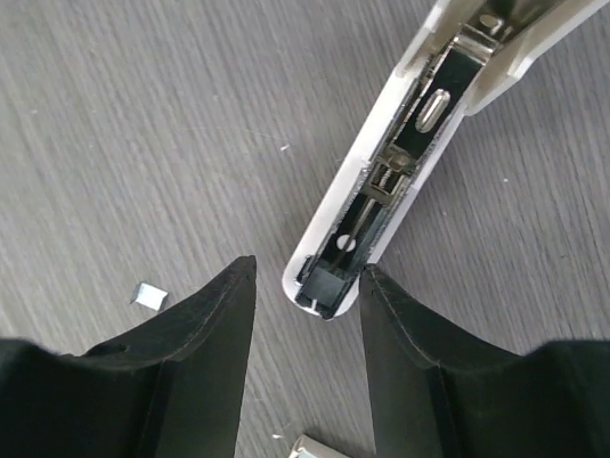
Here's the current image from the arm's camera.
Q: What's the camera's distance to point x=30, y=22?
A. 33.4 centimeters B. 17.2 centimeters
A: B
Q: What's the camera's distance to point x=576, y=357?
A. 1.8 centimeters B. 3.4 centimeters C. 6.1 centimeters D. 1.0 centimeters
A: B
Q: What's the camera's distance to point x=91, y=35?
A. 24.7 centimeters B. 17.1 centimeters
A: B
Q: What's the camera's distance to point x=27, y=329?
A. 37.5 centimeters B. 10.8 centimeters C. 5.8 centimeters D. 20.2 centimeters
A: D
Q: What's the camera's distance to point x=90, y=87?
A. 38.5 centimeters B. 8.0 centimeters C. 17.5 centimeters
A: C
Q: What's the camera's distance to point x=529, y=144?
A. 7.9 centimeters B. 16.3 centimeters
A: B
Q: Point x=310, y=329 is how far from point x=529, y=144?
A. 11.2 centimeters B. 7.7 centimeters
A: A
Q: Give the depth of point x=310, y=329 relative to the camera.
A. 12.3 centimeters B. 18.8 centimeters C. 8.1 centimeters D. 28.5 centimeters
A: B
